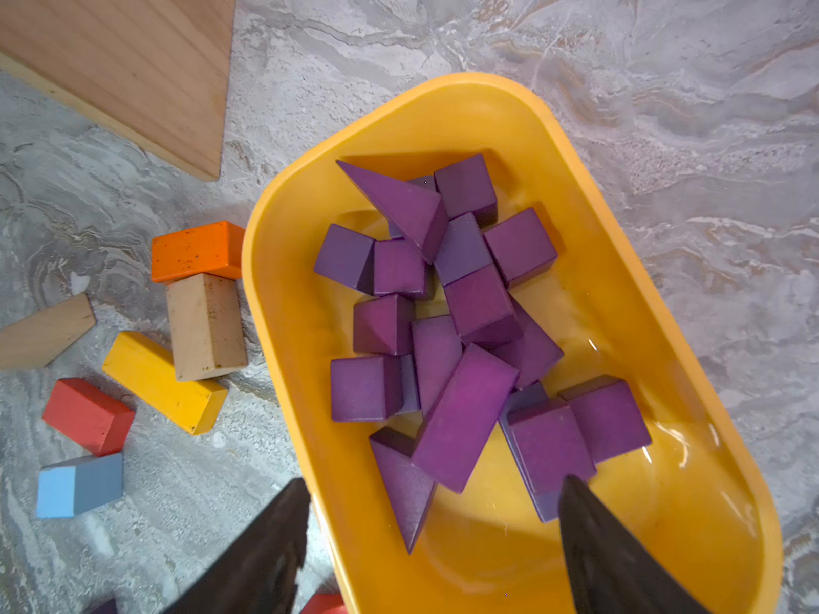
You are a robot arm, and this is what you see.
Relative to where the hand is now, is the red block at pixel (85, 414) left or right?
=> Left.
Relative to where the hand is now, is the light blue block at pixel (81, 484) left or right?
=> Left.
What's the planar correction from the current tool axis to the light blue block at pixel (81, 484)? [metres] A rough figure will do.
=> Left by 0.23 metres / down by 0.11 metres.
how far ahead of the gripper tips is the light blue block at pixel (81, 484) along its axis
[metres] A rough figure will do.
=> 0.09 metres.
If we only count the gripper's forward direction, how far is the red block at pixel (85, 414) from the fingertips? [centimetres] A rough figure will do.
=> 12 centimetres.
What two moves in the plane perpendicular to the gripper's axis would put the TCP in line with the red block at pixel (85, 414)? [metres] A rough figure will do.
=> Left by 0.24 metres / down by 0.09 metres.
